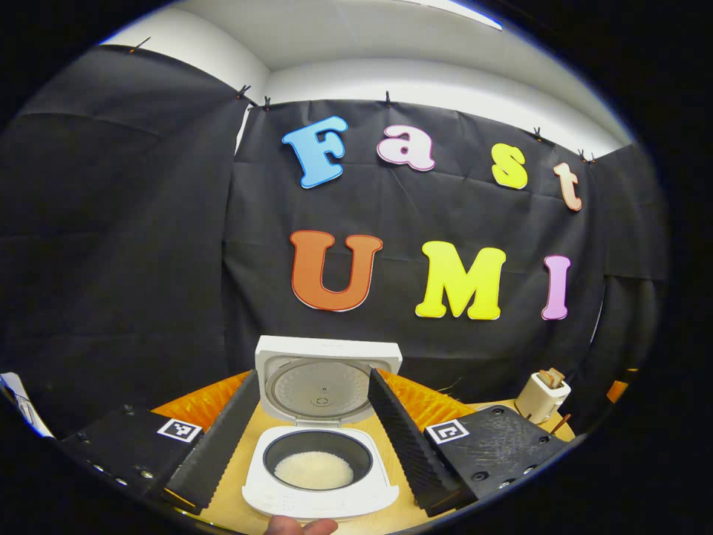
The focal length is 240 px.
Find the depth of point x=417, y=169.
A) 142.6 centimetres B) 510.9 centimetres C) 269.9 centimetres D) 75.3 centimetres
D) 75.3 centimetres
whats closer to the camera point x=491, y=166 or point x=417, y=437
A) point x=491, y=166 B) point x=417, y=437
B) point x=417, y=437
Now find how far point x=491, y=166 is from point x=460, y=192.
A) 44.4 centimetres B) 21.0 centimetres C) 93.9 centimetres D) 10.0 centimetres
B) 21.0 centimetres
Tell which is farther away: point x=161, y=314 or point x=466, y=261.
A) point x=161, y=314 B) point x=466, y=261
B) point x=466, y=261
